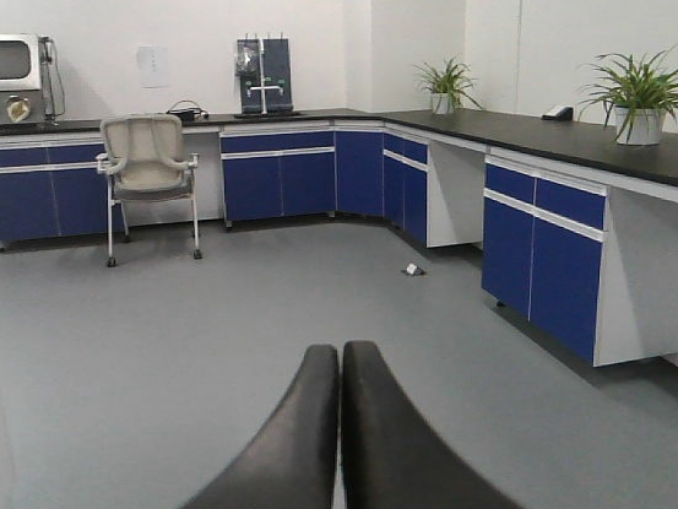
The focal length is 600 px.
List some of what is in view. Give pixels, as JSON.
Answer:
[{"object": "pale mesh chair", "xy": [150, 166]}]

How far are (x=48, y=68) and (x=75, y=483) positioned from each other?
10.764ft

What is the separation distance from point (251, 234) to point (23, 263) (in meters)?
1.37

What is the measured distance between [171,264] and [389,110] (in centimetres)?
184.4

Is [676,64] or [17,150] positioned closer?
[676,64]

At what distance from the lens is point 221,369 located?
220.9cm

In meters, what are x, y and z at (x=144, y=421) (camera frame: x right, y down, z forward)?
(-0.605, 0.517, 1.903)

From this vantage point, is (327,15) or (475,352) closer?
(475,352)

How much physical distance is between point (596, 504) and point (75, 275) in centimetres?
281.9

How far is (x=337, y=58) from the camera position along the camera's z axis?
181.39 inches

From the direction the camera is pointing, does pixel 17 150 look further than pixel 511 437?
Yes

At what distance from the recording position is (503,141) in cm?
241.7

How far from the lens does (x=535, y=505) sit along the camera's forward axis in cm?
150.0

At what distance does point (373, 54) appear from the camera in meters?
4.08

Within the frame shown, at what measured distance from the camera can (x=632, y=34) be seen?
101.49 inches

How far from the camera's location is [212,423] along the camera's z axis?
187.6cm

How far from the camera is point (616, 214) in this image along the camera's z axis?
74.06 inches

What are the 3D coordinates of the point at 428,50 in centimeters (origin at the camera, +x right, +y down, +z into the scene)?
(62.1, -141.6, 415.6)
